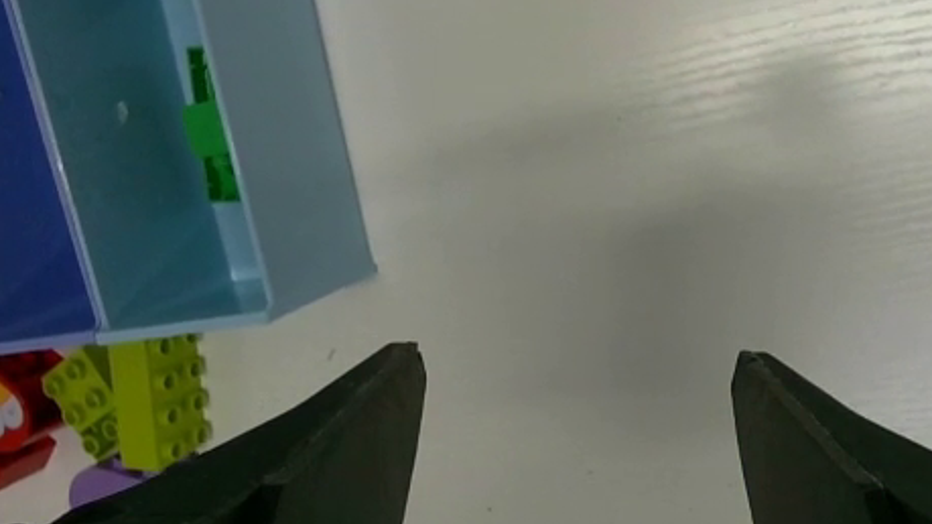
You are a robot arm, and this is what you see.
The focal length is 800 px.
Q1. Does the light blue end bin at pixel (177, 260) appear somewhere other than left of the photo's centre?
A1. No.

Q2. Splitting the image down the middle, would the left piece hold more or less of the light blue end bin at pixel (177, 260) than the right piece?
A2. More.

